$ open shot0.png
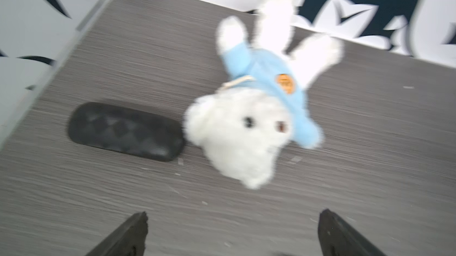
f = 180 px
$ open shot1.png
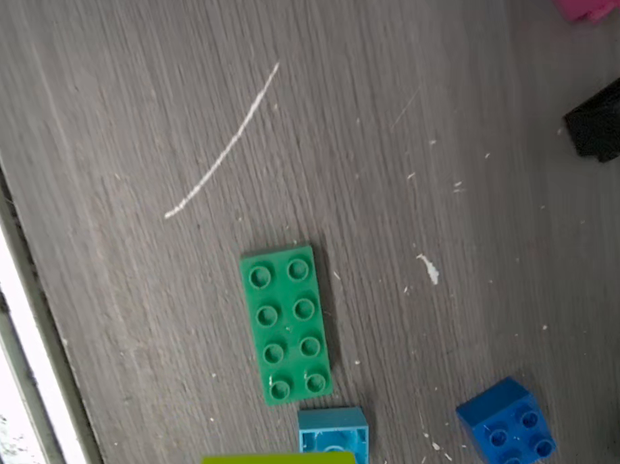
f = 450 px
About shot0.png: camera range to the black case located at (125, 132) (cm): 25.1
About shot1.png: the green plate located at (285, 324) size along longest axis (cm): 6.3
